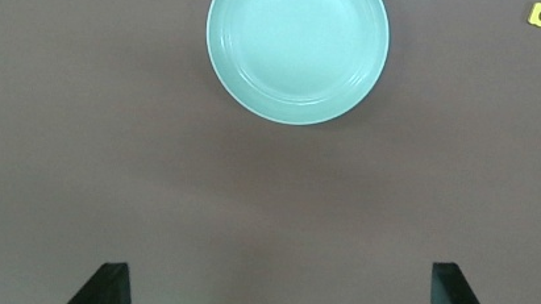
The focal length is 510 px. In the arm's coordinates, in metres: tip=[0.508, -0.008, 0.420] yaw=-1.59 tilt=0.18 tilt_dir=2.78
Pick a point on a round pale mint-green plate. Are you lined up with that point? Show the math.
Round pale mint-green plate: pixel (298, 32)
Where the gripper would land: (326, 41)
Offset right in the picture ≈ -0.031 m
Offset up in the picture ≈ 0.010 m
Picture right, in the arm's axes = (cos(yaw), sin(yaw)) = (cos(-1.59), sin(-1.59)) = (-0.019, -1.000)
Picture up, in the arm's axes = (-sin(yaw), cos(yaw)) = (1.000, -0.019)
Move = offset right × picture right + offset up × picture up = -0.031 × (-0.019, -1.000) + 0.010 × (1.000, -0.019) = (0.011, 0.031) m
Goal = tip + move = (0.508, -0.008) + (0.011, 0.031) = (0.519, 0.023) m
Distance to move = √(0.011² + 0.031²) = 0.033 m
Lined up (within 0.02 m)? 0.033 ≥ 0.02, so no
